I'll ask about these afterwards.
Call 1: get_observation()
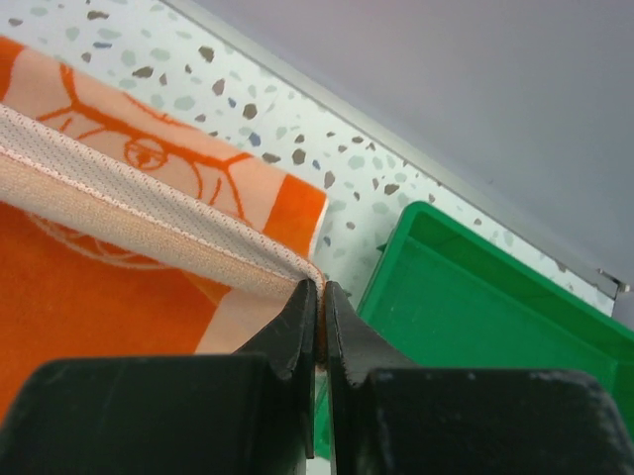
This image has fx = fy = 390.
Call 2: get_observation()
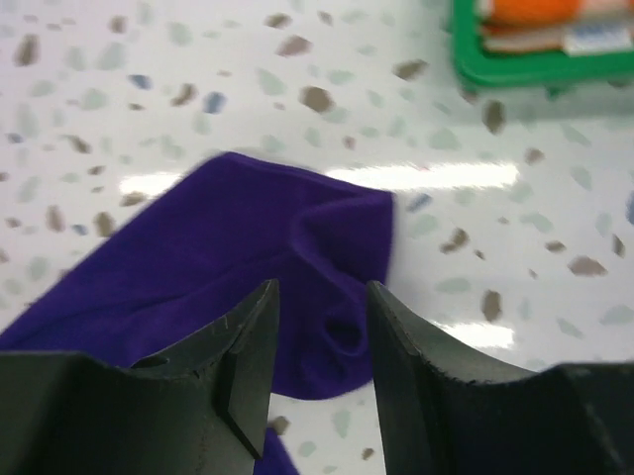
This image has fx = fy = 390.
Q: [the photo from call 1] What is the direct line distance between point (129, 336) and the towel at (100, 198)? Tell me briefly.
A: Best guess: 0.22 m.
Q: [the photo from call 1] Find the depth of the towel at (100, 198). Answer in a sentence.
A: I'd say 0.16 m.
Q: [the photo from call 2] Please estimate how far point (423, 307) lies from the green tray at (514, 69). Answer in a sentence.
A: They're about 0.15 m apart.
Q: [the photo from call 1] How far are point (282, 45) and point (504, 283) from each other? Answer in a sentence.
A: They're about 0.37 m apart.
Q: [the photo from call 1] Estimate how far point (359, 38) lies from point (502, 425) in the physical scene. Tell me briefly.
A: Looks like 0.42 m.
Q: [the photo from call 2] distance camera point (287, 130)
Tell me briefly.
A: 0.26 m, roughly.
